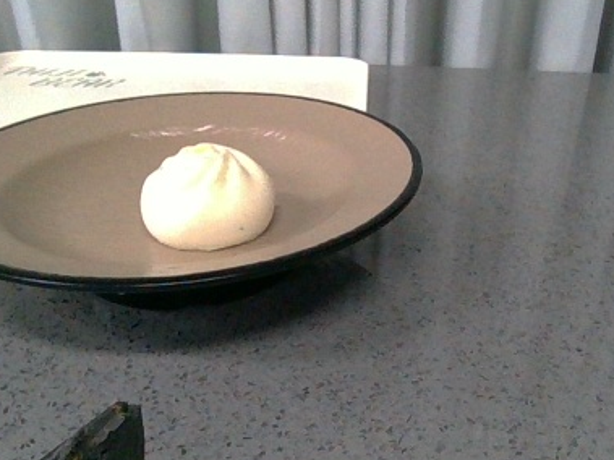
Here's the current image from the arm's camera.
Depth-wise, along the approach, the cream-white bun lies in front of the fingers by 176 millimeters.
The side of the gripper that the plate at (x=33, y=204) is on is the left.
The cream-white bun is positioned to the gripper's left.
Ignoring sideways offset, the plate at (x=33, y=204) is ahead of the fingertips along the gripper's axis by 213 millimeters.
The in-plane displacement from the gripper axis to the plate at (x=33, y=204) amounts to 159 millimeters left and 56 millimeters down.
